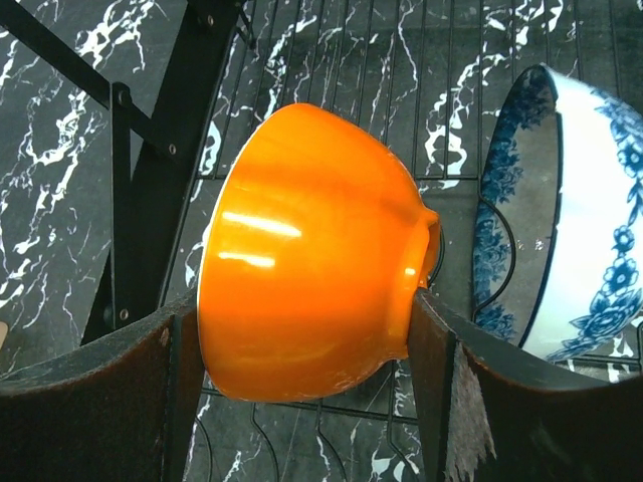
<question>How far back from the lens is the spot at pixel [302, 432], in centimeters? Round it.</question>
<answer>I'd estimate 23 cm.</answer>
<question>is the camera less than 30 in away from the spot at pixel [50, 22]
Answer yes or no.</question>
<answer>yes</answer>
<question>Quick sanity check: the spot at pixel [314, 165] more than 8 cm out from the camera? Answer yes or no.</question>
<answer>yes</answer>
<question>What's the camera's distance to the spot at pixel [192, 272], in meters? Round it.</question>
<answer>About 0.29 m from the camera.</answer>
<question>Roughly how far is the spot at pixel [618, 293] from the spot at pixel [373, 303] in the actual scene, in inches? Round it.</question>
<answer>roughly 3 in</answer>
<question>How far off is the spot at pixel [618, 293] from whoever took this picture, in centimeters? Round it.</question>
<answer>About 13 cm.</answer>
